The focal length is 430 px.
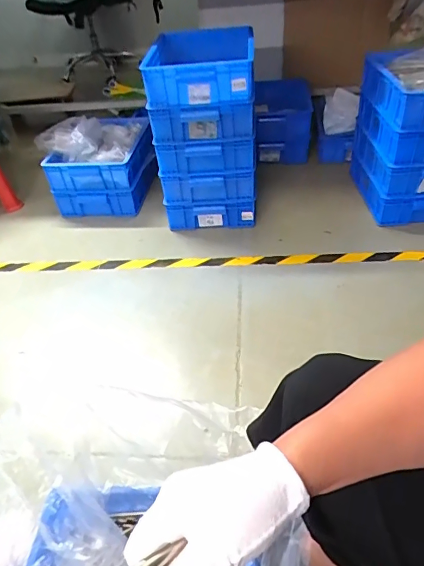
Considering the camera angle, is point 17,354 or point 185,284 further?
point 185,284

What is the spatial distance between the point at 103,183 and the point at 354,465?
4.148 ft

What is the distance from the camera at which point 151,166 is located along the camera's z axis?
1380mm

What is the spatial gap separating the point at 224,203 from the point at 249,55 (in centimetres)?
43.3

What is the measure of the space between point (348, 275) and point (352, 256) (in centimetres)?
6.9

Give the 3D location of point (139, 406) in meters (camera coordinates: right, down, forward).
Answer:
(-0.111, 0.190, 0.666)

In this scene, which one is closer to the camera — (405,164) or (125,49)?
(405,164)

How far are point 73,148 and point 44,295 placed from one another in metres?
0.499

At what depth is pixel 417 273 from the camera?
1.202 meters

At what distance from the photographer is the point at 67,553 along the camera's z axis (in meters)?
0.543

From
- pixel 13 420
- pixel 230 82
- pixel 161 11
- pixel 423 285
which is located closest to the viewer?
pixel 13 420

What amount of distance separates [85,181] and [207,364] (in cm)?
75.1

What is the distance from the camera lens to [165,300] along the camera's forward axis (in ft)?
3.829

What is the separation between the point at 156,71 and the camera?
3.501 ft

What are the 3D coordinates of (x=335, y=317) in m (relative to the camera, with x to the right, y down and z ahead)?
(0.326, 0.091, 1.142)

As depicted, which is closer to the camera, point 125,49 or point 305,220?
point 305,220

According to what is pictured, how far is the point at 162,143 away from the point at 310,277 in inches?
21.79

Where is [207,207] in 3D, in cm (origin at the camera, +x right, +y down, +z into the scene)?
(-1.3, -23.5, 134.3)

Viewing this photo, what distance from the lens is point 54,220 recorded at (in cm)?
152.2

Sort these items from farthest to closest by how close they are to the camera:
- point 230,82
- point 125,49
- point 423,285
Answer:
point 125,49
point 423,285
point 230,82

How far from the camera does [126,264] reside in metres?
1.312

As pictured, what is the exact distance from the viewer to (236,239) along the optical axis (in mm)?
1399

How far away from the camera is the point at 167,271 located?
126.6 cm
